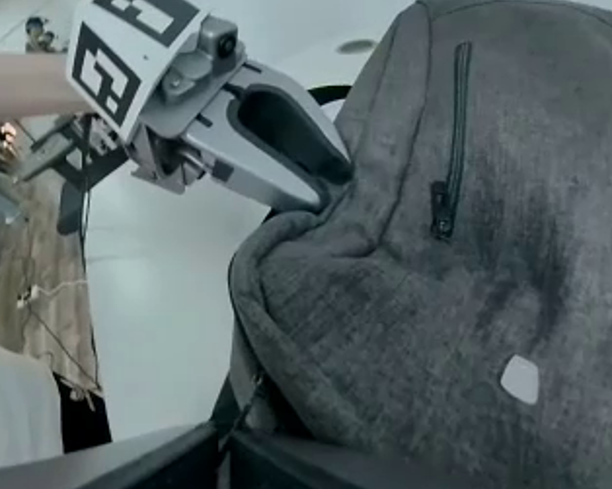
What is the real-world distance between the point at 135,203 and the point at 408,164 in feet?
1.028

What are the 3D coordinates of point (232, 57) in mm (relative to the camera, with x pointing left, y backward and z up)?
(43, -183, 129)

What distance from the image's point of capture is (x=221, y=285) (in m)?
0.226

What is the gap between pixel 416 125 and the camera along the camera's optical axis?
8.12 inches

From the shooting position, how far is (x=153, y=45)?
127mm

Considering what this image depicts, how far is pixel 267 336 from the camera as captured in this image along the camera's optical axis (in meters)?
0.125

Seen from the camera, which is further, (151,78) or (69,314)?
(69,314)

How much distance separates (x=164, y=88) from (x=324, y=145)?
0.110 metres

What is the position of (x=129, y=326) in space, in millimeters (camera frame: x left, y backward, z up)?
(153, -220, -72)

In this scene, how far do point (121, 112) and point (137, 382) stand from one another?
0.198 metres

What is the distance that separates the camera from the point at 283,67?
1.580ft

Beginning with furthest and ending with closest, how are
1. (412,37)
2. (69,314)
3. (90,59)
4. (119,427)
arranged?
(69,314) > (412,37) > (119,427) > (90,59)

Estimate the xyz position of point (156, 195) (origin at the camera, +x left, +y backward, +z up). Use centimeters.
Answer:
(18.0, -33.0, 6.4)

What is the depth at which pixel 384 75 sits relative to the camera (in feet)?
0.783

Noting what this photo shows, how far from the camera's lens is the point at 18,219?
234.7 centimetres

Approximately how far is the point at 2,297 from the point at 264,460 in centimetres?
316.1

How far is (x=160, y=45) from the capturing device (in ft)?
0.424

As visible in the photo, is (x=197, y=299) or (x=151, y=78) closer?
(x=151, y=78)

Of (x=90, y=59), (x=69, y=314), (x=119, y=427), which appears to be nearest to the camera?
(x=90, y=59)

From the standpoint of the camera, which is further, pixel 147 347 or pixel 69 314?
pixel 69 314

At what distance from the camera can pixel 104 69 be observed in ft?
0.423

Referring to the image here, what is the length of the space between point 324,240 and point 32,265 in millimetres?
2833

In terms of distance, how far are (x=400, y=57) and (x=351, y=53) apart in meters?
0.260
